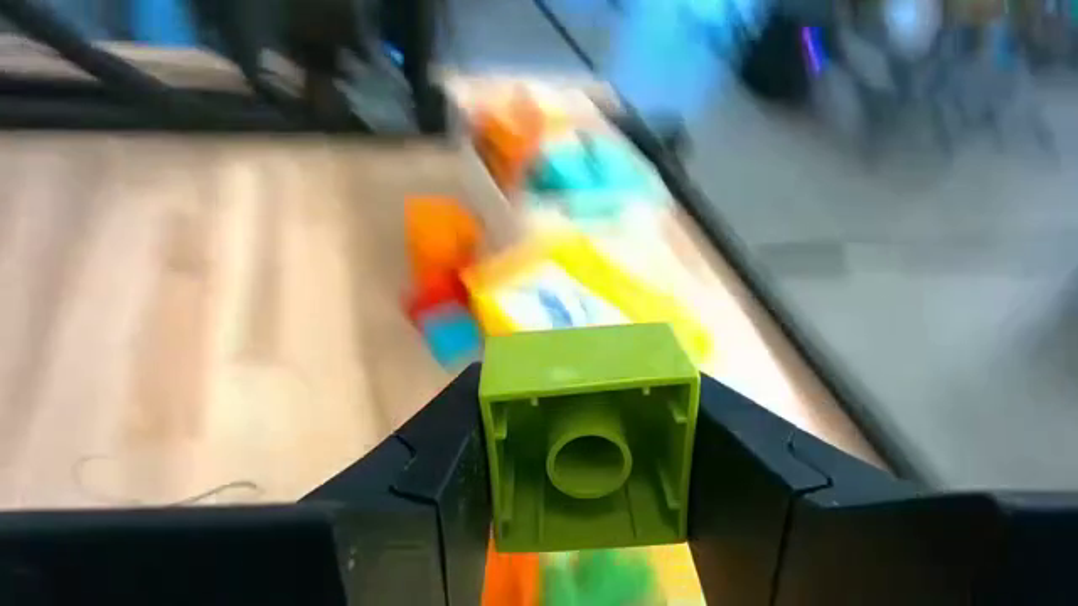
[request] Work out how far the green brick is from the camera's viewpoint.
[reply] 8.2cm
[request] narrower than 1.6cm, the green brick?
[reply] nope
